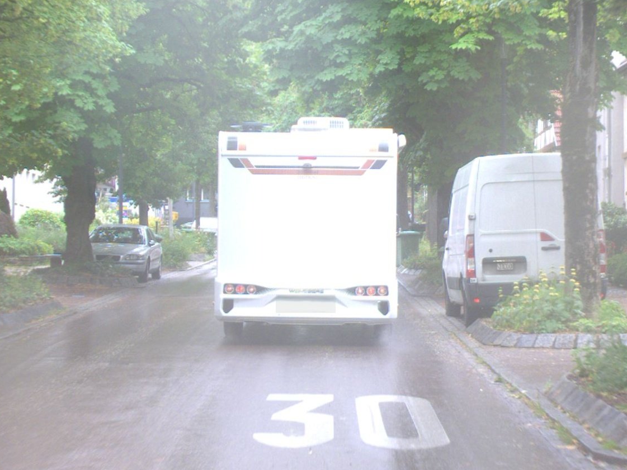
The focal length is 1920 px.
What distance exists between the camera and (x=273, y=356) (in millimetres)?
22904

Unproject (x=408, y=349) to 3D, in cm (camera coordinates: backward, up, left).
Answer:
(-2289, -135, -113)

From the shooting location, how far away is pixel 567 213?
27047 millimetres

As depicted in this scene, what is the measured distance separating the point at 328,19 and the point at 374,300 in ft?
49.3

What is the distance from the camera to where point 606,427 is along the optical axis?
1372 centimetres

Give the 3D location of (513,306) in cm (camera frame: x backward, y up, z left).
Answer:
(-2558, -95, -268)

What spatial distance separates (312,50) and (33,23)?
7.71 metres

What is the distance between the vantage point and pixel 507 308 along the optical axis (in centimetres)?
2792

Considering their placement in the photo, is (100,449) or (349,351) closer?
(100,449)

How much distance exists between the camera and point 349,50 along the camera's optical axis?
36086 mm

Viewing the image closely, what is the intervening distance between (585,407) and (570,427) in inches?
41.3

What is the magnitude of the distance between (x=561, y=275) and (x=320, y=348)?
3147 mm

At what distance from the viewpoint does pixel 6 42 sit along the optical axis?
30.0 metres

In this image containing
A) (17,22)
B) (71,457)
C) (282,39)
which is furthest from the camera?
(282,39)

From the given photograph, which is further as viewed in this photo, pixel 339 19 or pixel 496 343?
pixel 339 19

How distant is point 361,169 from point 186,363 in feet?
13.2

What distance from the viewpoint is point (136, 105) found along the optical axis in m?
46.9

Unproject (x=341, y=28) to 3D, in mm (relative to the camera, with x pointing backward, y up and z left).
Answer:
(-36482, 3916, -530)

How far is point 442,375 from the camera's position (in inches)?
747

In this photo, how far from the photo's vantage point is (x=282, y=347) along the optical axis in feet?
75.6

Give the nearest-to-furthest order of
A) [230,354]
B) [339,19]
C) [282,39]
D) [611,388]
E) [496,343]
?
[611,388]
[230,354]
[496,343]
[339,19]
[282,39]

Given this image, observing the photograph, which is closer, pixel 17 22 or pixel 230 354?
pixel 230 354

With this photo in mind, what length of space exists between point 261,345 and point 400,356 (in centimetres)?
210
